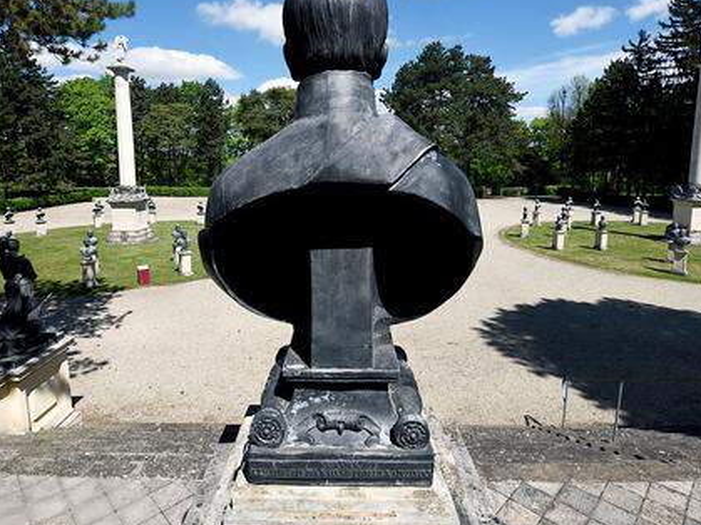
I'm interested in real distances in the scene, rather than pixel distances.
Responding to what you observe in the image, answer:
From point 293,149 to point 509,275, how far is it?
633 inches

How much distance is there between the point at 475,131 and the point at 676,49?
1705cm

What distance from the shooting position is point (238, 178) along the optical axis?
2233 millimetres

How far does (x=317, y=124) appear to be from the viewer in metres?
2.29

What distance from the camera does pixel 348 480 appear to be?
8.07 ft

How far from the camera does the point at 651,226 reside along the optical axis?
30399mm

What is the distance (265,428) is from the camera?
7.94ft

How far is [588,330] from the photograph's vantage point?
11.8 meters

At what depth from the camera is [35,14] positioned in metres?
8.83

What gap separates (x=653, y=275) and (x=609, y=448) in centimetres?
1324

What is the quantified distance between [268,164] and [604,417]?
24.6ft

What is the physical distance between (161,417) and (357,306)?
21.0 ft

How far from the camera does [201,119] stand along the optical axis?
186ft

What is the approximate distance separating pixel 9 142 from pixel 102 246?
27.1m

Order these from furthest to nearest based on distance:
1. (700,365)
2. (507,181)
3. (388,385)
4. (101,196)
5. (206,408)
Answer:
(507,181) → (101,196) → (700,365) → (206,408) → (388,385)

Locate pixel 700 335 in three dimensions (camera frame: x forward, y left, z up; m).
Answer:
(11.48, -7.57, -1.57)

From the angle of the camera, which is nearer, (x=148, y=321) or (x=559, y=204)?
(x=148, y=321)

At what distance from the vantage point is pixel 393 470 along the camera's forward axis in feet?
8.00

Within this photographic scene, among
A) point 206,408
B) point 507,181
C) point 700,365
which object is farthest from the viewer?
point 507,181

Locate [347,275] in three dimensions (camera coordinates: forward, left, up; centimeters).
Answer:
(248, 2, -6)

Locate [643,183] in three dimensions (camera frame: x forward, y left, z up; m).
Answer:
(47.66, -26.63, 7.29)

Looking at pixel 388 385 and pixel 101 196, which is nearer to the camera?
pixel 388 385

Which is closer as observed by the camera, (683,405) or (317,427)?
(317,427)
